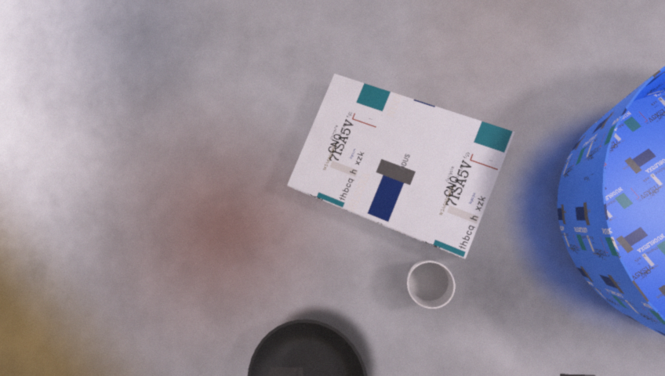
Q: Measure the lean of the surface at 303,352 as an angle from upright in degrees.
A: 90 deg
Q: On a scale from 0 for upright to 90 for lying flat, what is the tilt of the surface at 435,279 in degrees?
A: 90 deg
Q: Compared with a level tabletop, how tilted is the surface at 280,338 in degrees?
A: 49 deg
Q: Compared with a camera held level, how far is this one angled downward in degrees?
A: 77 deg
